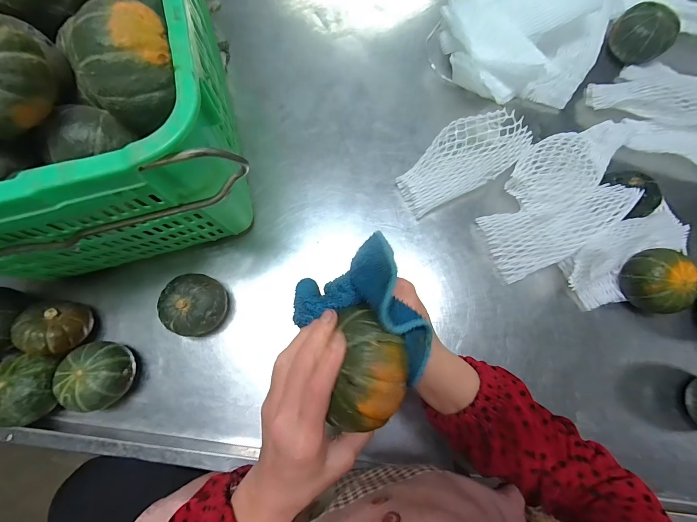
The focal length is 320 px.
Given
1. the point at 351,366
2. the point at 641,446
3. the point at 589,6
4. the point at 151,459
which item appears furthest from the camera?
the point at 589,6

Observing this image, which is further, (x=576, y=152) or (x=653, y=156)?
(x=653, y=156)

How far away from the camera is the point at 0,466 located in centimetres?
126.2

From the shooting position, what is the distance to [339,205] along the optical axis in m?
0.56

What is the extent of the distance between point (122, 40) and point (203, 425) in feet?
1.62

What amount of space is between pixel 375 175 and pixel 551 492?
0.49m

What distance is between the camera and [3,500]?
124.1 cm

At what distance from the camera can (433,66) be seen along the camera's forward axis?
2.109 ft

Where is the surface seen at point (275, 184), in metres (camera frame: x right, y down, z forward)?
(-0.131, -0.138, 0.574)

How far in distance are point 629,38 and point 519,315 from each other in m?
0.59

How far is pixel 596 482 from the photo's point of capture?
278mm

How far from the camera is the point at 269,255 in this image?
549 mm

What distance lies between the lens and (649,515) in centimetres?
24.9

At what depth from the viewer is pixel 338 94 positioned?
2.049 feet

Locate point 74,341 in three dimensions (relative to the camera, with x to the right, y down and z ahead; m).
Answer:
(-0.407, 0.120, 0.473)

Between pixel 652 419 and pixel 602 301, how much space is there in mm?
193

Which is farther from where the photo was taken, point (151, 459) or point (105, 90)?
point (151, 459)

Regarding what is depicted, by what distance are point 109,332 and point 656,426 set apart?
878 millimetres

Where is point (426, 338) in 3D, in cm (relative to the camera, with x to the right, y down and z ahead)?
(6.8, 6.8, 27.7)

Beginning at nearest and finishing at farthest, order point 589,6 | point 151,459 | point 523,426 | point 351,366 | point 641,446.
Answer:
point 351,366, point 523,426, point 151,459, point 641,446, point 589,6

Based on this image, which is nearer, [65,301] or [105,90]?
[105,90]

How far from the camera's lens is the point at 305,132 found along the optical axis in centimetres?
60.3

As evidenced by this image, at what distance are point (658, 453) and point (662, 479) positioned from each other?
3.5cm
